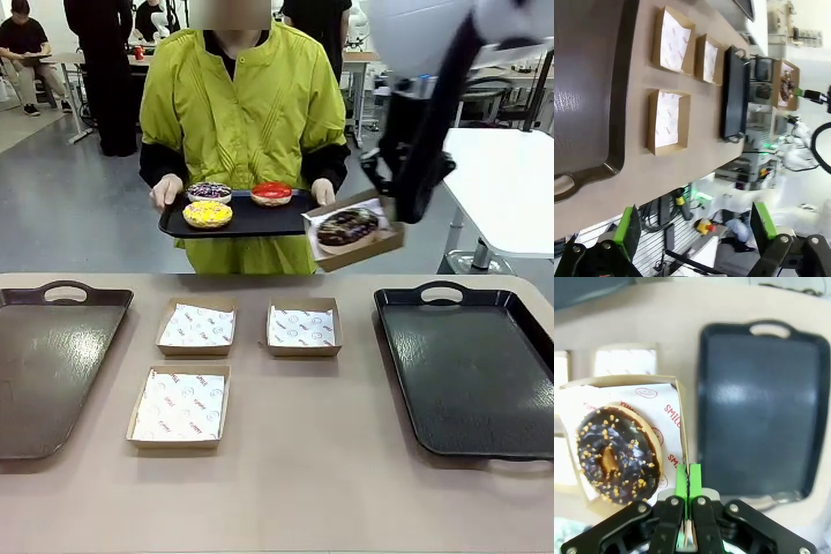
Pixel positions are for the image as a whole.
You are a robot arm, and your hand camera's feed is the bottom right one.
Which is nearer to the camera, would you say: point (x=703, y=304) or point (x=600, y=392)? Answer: Point (x=600, y=392)
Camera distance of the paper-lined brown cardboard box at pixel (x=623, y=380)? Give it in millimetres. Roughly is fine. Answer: 145 mm
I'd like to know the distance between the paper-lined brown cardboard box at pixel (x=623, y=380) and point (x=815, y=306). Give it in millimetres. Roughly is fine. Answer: 466 mm
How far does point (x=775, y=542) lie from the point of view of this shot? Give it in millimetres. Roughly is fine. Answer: 72 mm
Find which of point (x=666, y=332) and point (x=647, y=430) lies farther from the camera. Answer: Point (x=666, y=332)
